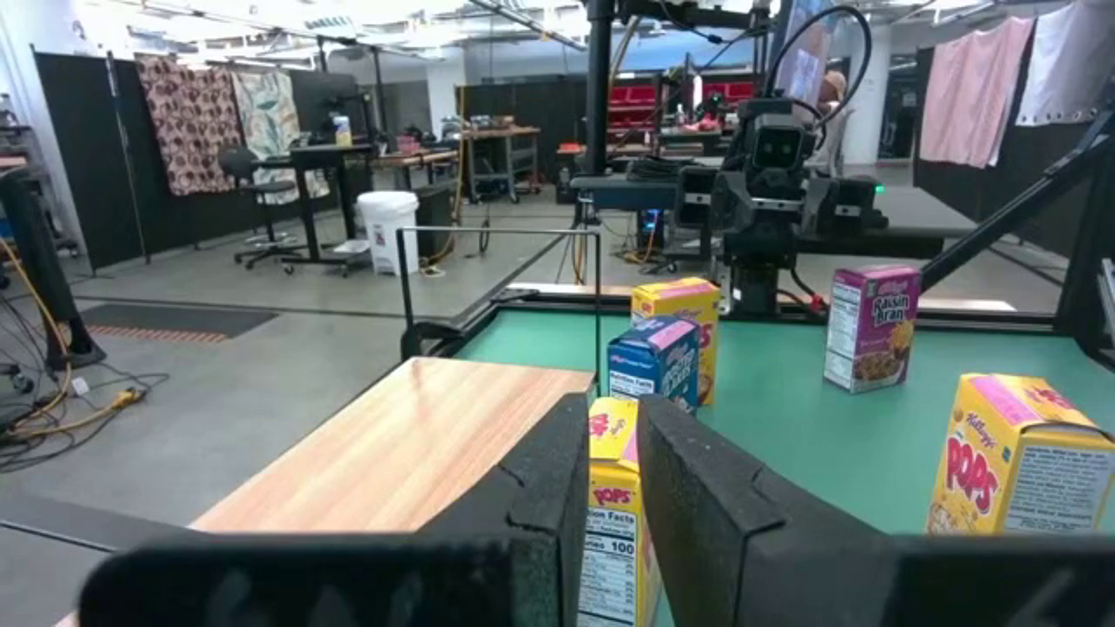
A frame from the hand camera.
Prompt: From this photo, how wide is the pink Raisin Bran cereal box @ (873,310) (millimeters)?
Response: Something like 82mm.

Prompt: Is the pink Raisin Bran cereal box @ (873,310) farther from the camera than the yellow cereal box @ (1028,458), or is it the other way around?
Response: The pink Raisin Bran cereal box is further.

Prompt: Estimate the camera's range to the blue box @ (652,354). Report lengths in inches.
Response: Maybe 15.1in.

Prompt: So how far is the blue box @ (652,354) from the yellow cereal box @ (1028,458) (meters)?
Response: The distance is about 0.205m.

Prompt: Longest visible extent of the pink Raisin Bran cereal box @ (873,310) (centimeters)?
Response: About 12.4cm, I think.

